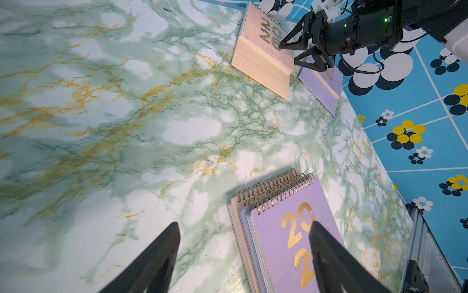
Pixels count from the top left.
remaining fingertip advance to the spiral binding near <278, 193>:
0.112 m
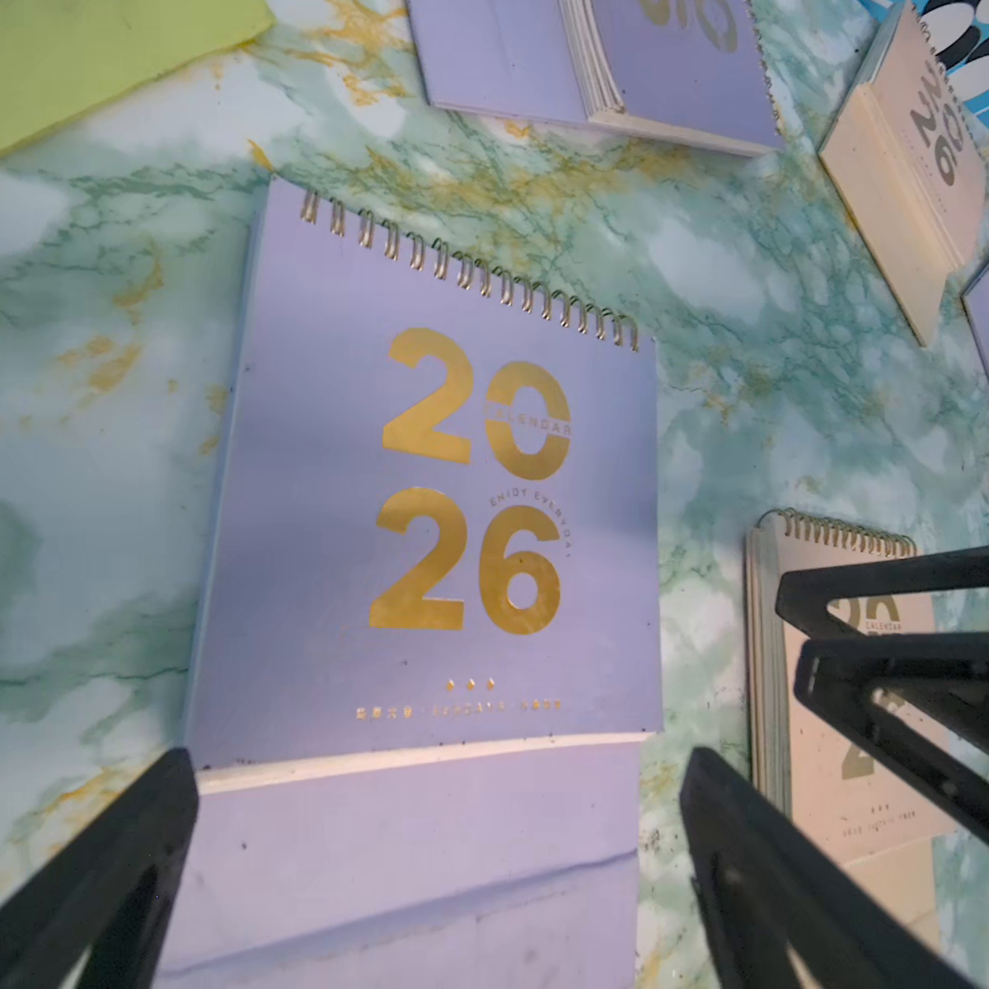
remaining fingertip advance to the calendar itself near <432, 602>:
0.065 m
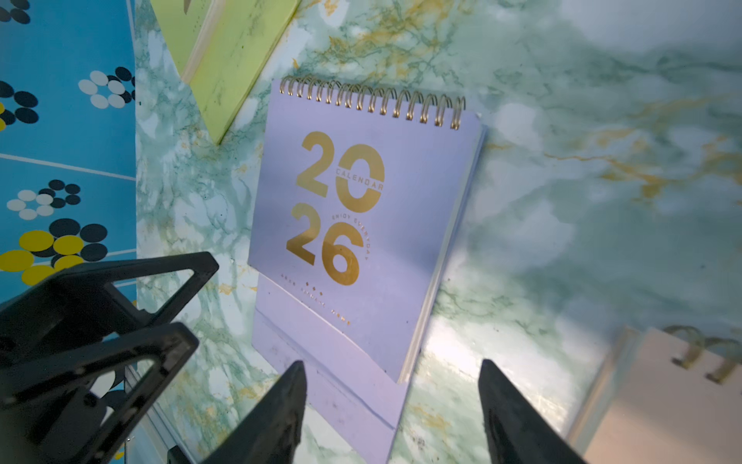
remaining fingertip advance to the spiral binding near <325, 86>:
0.133 m
